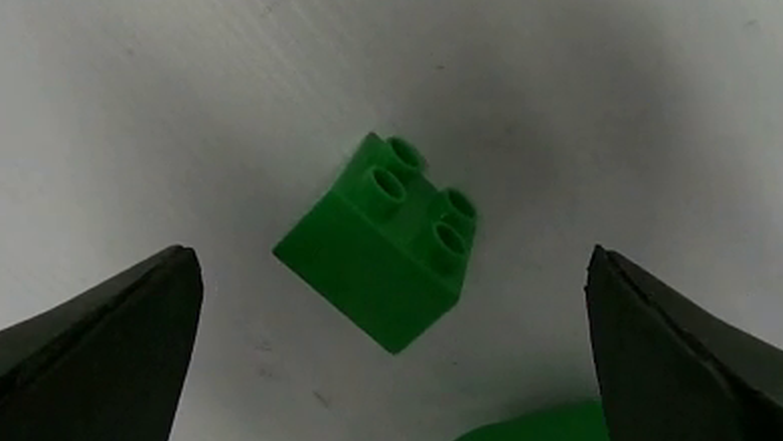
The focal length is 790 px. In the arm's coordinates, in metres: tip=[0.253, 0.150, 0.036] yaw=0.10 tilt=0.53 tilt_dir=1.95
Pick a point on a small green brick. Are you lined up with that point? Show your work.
Small green brick: pixel (381, 246)
Going straight down, the gripper lands at: (392, 266)
Offset right in the picture ≈ -0.001 m
Offset up in the picture ≈ 0.005 m
Picture right, in the arm's axes = (cos(yaw), sin(yaw)) = (cos(0.10), sin(0.10)) = (0.995, 0.100)
Picture up, in the arm's axes = (-sin(yaw), cos(yaw)) = (-0.100, 0.995)
Move = offset right × picture right + offset up × picture up = -0.001 × (0.995, 0.100) + 0.005 × (-0.100, 0.995) = (-0.001, 0.005) m
Goal = tip + move = (0.253, 0.150) + (-0.001, 0.005) = (0.252, 0.155) m
Distance to move = √((-0.001)² + 0.005²) = 0.005 m
Lined up (within 0.02 m)? 0.005 < 0.02, so yes
